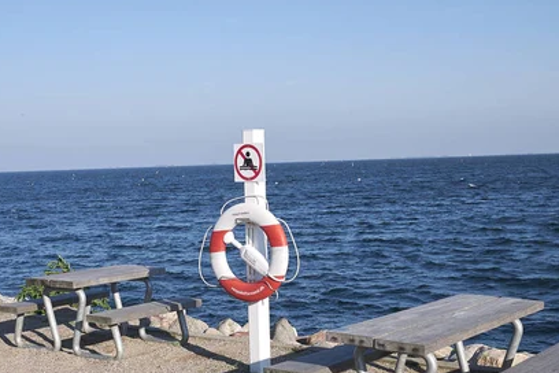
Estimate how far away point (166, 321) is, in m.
10.094
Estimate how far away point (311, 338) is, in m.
9.023
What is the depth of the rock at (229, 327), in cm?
1018.8
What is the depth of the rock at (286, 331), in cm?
859.8
